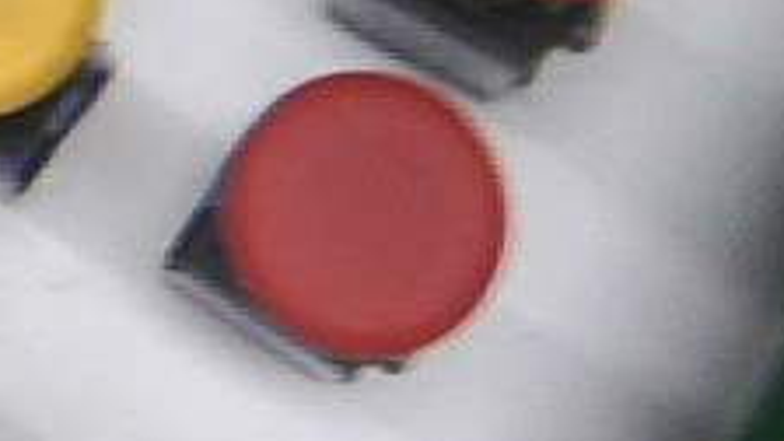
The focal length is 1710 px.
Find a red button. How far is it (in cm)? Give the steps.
Location: (365, 211)
Opposite edges: (264, 113), (467, 316)
Span in the image = √((467 − 264)² + (316 − 113)²) = 287 px
True span ≈ 3.8 cm
Distance = focal length × true span ÷ span in the image = 1710 × 3.8 ÷ 287 = 22.6 cm
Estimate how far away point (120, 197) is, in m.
0.298
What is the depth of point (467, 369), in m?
0.299
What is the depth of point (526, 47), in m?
0.267
